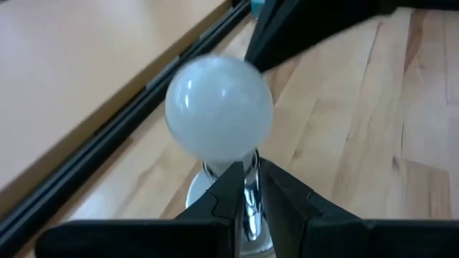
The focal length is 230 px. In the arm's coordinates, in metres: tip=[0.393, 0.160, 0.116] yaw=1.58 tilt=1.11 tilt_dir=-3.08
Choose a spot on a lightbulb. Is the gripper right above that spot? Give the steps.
Lightbulb: at (218, 107)
Where the gripper would land: (258, 243)
Gap right in the picture ≈ -0.013 m
Gap up in the picture ≈ 0.017 m
Picture right, in the arm's axes = (cos(yaw), sin(yaw)) = (cos(1.58), sin(1.58)) = (-0.009, 1.000)
Picture up, in the arm's axes = (-sin(yaw), cos(yaw)) = (-1.000, -0.009)
Move = gap right · picture right + gap up · picture up = -0.013 · (-0.009, 1.000) + 0.017 · (-1.000, -0.009) = (-0.017, -0.013) m
New position = tip + move = (0.393, 0.160) + (-0.017, -0.013) = (0.376, 0.147) m
Distance to move = √((-0.017)² + (-0.013)²) = 0.021 m
Lined up (within 0.02 m)? 0.021 ≥ 0.02, so no
